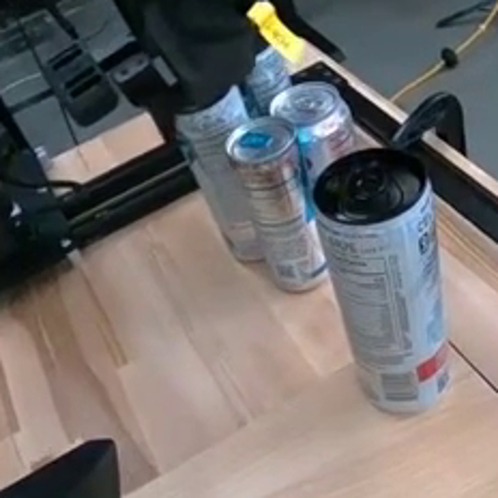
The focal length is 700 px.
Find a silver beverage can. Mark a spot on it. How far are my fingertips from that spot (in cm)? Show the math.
Where the fingertips would meet: at (361, 468), depth ≈ 10.9 cm
Silver beverage can: at (265, 153), depth ≈ 48.1 cm
Forward = object depth − fingertip depth = 48.1 − 10.9 = 37.2 cm
Right of the fingertips ≈ -3.0 cm
Down from the fingertips ≈ -15.4 cm
Straight-line distance = √(forward² + right² + down²) = √(37.2² + (-3.0)² + (-15.4)²) = 40.4 cm
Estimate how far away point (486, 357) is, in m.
0.490
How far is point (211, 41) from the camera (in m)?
0.447
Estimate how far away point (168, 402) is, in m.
0.534
